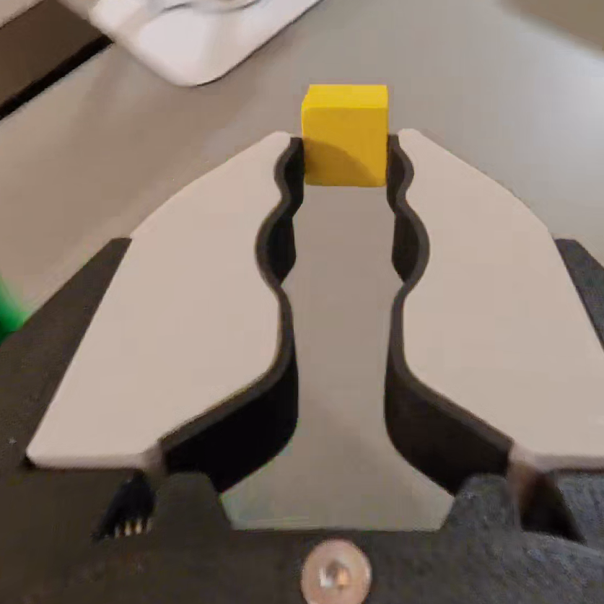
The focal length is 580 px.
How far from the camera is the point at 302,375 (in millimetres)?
374

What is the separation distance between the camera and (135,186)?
0.446 m

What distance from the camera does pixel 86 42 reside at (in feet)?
1.688

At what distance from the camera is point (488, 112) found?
1.384 feet

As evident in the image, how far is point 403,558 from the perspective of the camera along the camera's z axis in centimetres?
5.6

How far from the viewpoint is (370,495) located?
1.133 feet

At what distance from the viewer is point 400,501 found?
34.1 centimetres

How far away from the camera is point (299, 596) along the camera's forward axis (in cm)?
5.6
